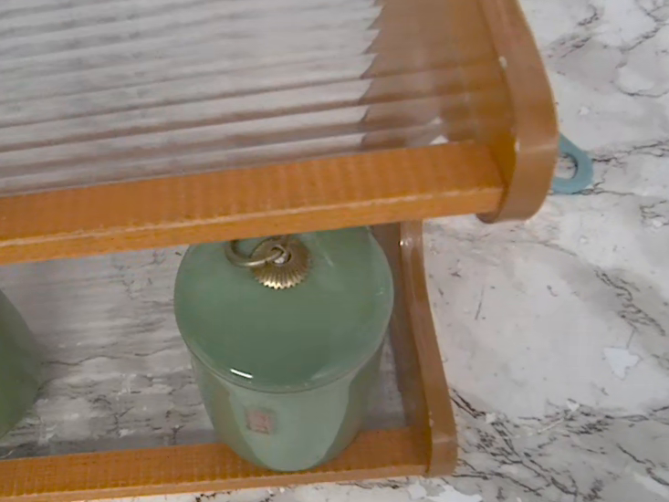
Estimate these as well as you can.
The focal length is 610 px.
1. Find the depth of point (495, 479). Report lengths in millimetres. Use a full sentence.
Point (495, 479) lies at roughly 302 millimetres from the camera.
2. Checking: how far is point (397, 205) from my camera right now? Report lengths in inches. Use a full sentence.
Relative to the camera, point (397, 205) sits at a depth of 7.1 inches.
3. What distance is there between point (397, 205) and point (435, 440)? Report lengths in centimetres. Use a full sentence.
The 3D distance between point (397, 205) and point (435, 440) comes to 12.4 centimetres.
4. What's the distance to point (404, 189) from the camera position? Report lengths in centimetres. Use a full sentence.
Seen from the camera, point (404, 189) lies at a depth of 18.2 centimetres.
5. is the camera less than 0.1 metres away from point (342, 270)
nope
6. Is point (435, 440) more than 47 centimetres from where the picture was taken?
nope
